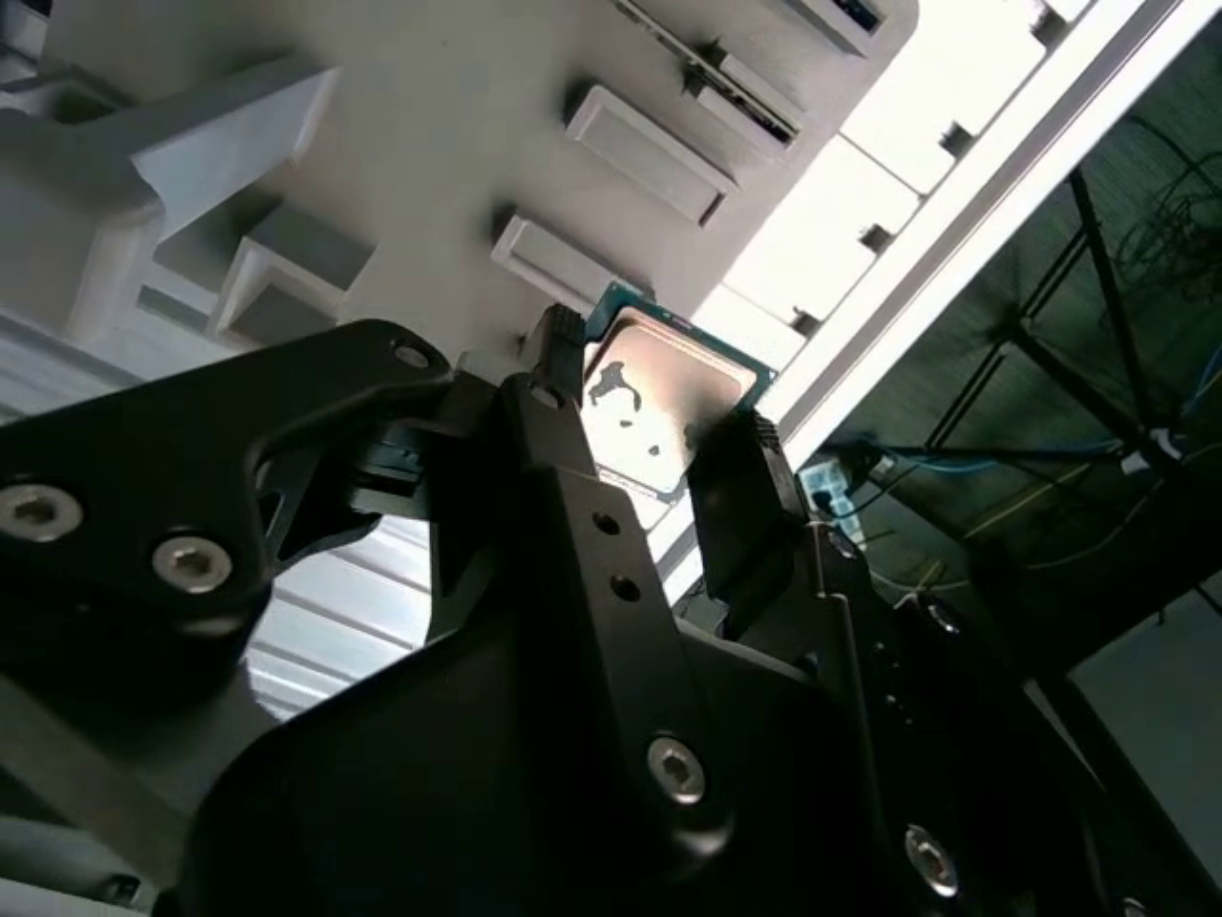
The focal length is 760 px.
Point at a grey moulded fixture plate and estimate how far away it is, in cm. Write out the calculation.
Location: (604, 123)
Opposite edges: (579, 106), (719, 203)
Size in pixels = √((719 - 579)² + (203 - 106)²) = 170 px
Real size ≈ 5.4 cm
Distance = focal length × real size / size in pixels = 760 × 5.4 / 170 = 24.1 cm
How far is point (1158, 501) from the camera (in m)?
1.407
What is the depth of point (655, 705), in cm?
6.8
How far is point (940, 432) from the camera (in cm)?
119.9
